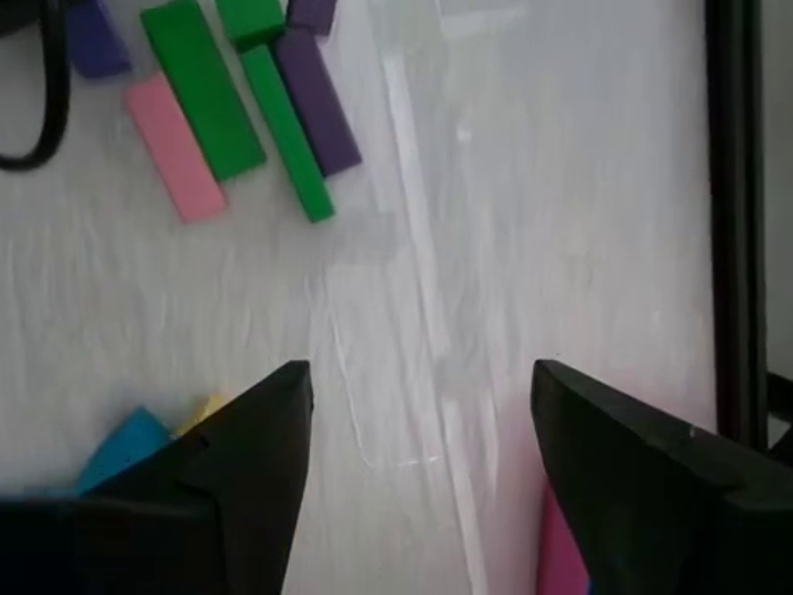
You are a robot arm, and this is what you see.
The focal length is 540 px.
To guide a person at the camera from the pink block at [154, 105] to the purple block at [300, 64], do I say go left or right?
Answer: right
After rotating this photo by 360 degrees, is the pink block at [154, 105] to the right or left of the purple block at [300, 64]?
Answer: left
